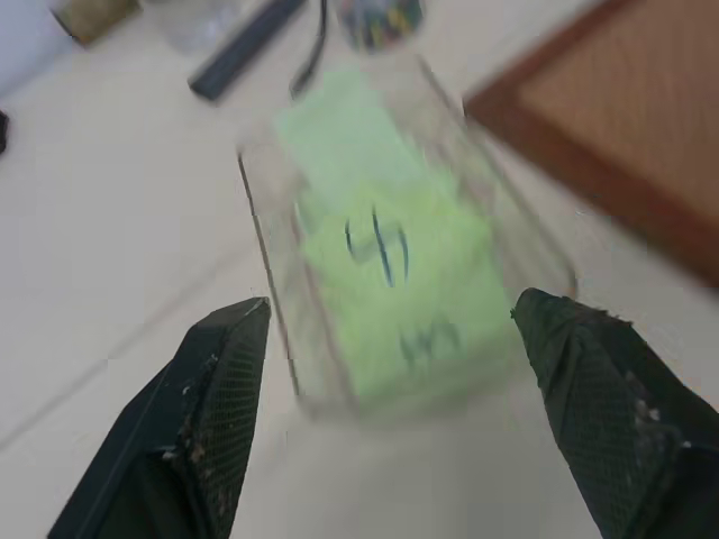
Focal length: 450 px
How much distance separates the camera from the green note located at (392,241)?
8.4 inches

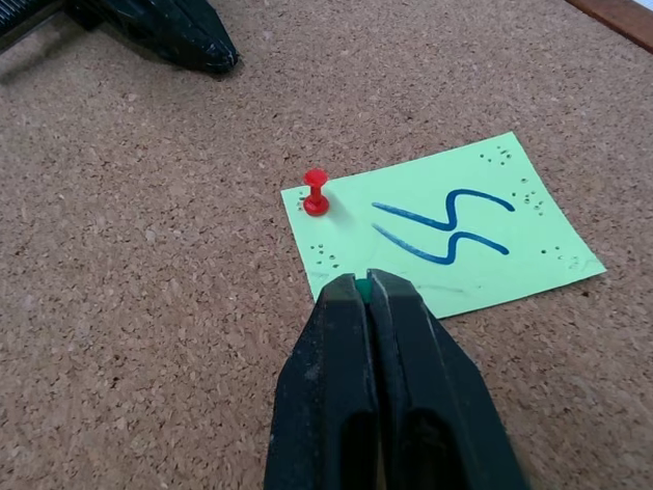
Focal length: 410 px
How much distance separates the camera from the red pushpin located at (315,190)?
4.7 inches

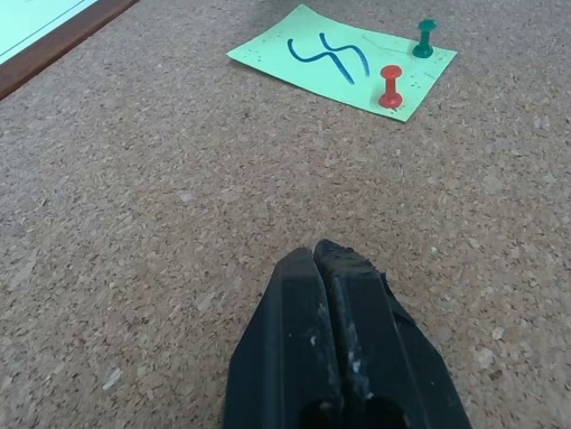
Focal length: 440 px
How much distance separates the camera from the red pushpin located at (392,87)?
5.8 inches

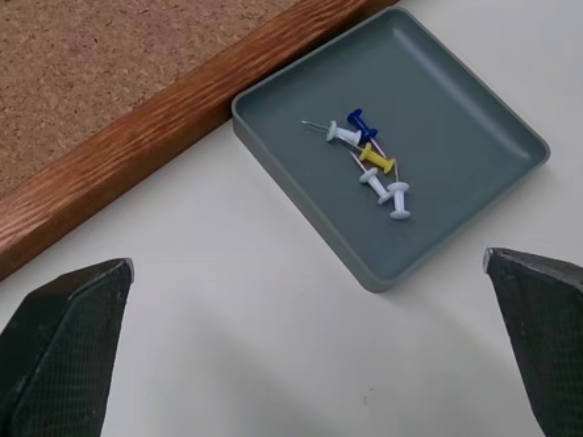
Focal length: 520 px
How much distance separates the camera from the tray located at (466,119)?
8.6 inches

